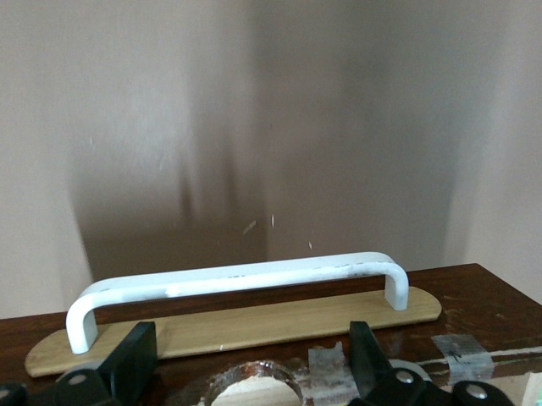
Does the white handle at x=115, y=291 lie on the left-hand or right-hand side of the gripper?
left
